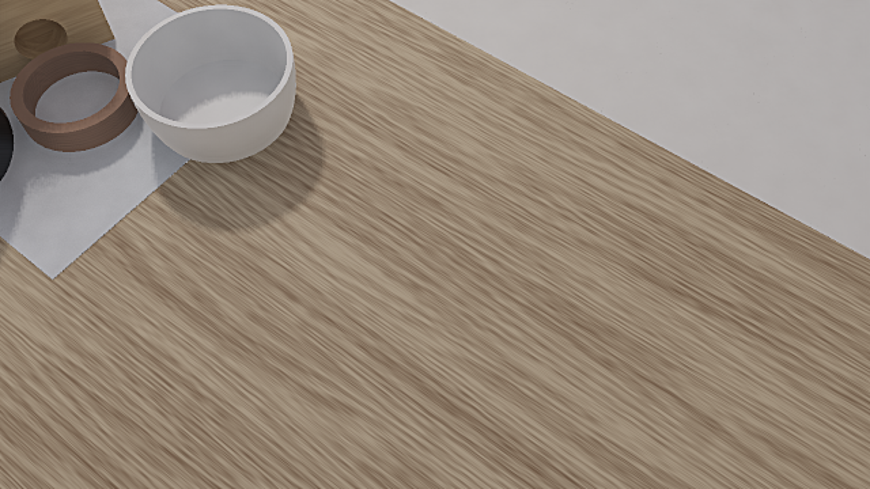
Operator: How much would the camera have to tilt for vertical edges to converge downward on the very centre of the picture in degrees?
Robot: 31
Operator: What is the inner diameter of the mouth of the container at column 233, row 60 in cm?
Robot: 11.9
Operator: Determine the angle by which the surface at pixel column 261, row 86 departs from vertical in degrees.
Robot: 90
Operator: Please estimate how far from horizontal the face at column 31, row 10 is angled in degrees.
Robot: 90
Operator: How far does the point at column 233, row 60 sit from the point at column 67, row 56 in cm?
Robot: 13.4
